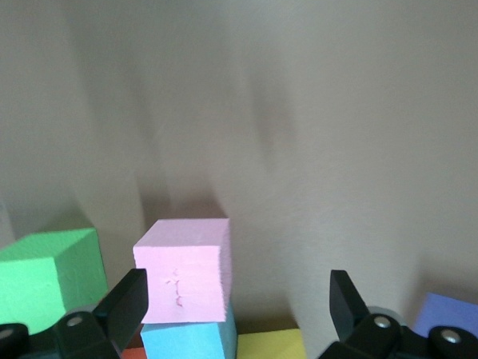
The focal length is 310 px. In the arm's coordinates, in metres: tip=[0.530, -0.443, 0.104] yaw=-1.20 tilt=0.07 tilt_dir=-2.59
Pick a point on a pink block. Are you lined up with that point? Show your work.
Pink block: pixel (184, 254)
Going straight down, the gripper lands at: (245, 220)
Offset right in the image ≈ -0.041 m
Offset up in the image ≈ -0.004 m
Image right, in the arm's axes = (cos(yaw), sin(yaw)) = (cos(-1.20), sin(-1.20)) = (0.362, -0.932)
Image up, in the arm's axes = (-sin(yaw), cos(yaw)) = (0.932, 0.362)
Move = offset right × image right + offset up × image up = -0.041 × (0.362, -0.932) + (-0.004) × (0.932, 0.362) = (-0.019, 0.037) m
New position = tip + move = (0.530, -0.443) + (-0.019, 0.037) = (0.511, -0.406) m
Distance to move = √((-0.019)² + 0.037²) = 0.042 m
Lined up (within 0.02 m)? 0.042 ≥ 0.02, so no
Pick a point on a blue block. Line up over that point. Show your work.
Blue block: pixel (168, 341)
Going straight down, the gripper lands at: (245, 220)
Offset right in the image ≈ -0.057 m
Offset up in the image ≈ -0.071 m
Image right, in the arm's axes = (cos(yaw), sin(yaw)) = (cos(-1.20), sin(-1.20)) = (0.362, -0.932)
Image up, in the arm's axes = (-sin(yaw), cos(yaw)) = (0.932, 0.362)
Move = offset right × image right + offset up × image up = -0.057 × (0.362, -0.932) + (-0.071) × (0.932, 0.362) = (-0.087, 0.027) m
New position = tip + move = (0.530, -0.443) + (-0.087, 0.027) = (0.443, -0.416) m
Distance to move = √((-0.087)² + 0.027²) = 0.091 m
Lined up to begin with (within 0.02 m)? 0.091 ≥ 0.02, so no
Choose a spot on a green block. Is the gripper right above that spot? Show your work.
Green block: pixel (52, 271)
Going straight down, the gripper lands at: (245, 220)
Offset right in the image ≈ -0.137 m
Offset up in the image ≈ -0.015 m
Image right, in the arm's axes = (cos(yaw), sin(yaw)) = (cos(-1.20), sin(-1.20)) = (0.362, -0.932)
Image up, in the arm's axes = (-sin(yaw), cos(yaw)) = (0.932, 0.362)
Move = offset right × image right + offset up × image up = -0.137 × (0.362, -0.932) + (-0.015) × (0.932, 0.362) = (-0.064, 0.122) m
New position = tip + move = (0.530, -0.443) + (-0.064, 0.122) = (0.466, -0.321) m
Distance to move = √((-0.064)² + 0.122²) = 0.138 m
Lined up (within 0.02 m)? 0.138 ≥ 0.02, so no
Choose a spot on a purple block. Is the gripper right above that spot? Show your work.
Purple block: pixel (441, 310)
Going straight down, the gripper lands at: (245, 220)
Offset right in the image ≈ 0.168 m
Offset up in the image ≈ -0.077 m
Image right, in the arm's axes = (cos(yaw), sin(yaw)) = (cos(-1.20), sin(-1.20)) = (0.362, -0.932)
Image up, in the arm's axes = (-sin(yaw), cos(yaw)) = (0.932, 0.362)
Move = offset right × image right + offset up × image up = 0.168 × (0.362, -0.932) + (-0.077) × (0.932, 0.362) = (-0.011, -0.184) m
New position = tip + move = (0.530, -0.443) + (-0.011, -0.184) = (0.519, -0.627) m
Distance to move = √((-0.011)² + (-0.184)²) = 0.184 m
Lined up (within 0.02 m)? 0.184 ≥ 0.02, so no
